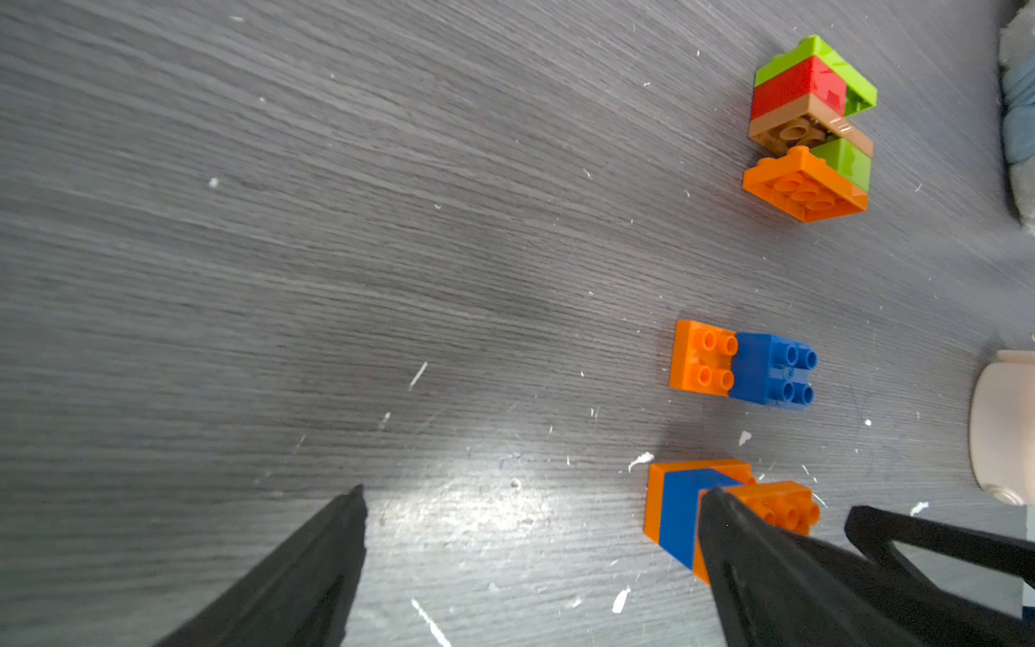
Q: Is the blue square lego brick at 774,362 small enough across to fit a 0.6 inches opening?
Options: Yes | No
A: No
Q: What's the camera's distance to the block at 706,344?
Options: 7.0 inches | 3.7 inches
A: 7.0 inches
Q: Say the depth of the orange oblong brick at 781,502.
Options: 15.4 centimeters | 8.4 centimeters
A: 15.4 centimeters
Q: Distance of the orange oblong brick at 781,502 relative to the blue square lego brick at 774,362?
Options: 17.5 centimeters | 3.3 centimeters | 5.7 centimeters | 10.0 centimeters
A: 5.7 centimeters
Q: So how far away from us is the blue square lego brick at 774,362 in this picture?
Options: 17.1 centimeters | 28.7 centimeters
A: 17.1 centimeters
